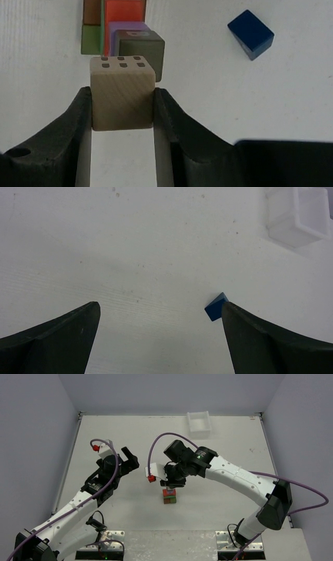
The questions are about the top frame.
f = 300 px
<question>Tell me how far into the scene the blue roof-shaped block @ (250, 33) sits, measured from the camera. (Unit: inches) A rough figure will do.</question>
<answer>About 13 in</answer>
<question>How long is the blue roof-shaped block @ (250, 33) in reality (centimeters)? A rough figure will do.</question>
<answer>About 5 cm</answer>
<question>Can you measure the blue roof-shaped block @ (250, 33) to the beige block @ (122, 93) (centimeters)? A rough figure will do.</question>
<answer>About 23 cm</answer>
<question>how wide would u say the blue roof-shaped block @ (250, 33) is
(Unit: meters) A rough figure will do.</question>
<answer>About 0.03 m</answer>
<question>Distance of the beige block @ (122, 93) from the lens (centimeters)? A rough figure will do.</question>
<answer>About 14 cm</answer>
